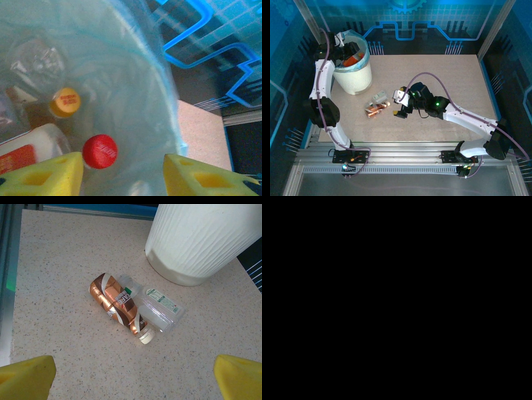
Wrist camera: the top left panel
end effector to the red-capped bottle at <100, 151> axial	4.7 cm.
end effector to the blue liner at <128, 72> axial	7.7 cm.
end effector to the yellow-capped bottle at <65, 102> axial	9.4 cm.
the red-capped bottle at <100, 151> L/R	Left.
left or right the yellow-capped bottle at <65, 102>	Left.
